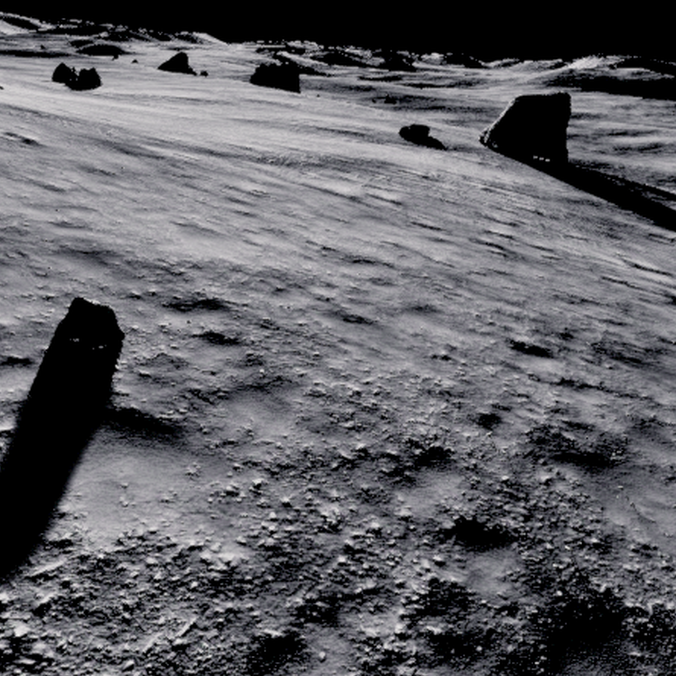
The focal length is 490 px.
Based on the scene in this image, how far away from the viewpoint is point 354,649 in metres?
4.02

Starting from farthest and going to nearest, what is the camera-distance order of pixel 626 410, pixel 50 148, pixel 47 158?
pixel 50 148 > pixel 47 158 > pixel 626 410

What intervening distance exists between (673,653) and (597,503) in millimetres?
1634

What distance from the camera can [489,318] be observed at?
9.76 meters

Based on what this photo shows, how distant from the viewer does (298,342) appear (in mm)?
7443

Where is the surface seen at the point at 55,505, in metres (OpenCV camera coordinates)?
(-2.35, 1.37, 4.40)

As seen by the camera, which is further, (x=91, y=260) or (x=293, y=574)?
(x=91, y=260)

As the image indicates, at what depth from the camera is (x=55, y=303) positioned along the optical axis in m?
6.82

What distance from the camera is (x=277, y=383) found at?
6.52 meters

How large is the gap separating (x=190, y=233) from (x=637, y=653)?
9347 millimetres

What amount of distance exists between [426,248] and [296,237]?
12.1ft

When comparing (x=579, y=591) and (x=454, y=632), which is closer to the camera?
(x=454, y=632)

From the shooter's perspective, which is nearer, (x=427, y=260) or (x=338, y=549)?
(x=338, y=549)

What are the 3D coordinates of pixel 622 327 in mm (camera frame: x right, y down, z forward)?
(6649, -278, 11019)

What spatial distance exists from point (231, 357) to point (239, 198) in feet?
24.6

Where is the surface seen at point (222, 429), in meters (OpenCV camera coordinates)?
(-1.27, 0.98, 5.65)

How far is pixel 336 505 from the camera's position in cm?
515

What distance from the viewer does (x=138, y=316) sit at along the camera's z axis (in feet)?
23.2

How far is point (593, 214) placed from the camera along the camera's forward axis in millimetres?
24600

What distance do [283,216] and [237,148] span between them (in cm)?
996

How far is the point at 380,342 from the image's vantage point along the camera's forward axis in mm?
7984

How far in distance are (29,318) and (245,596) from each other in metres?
4.50

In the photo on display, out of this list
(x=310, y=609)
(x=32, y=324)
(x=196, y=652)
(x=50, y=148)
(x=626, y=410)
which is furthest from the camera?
(x=50, y=148)
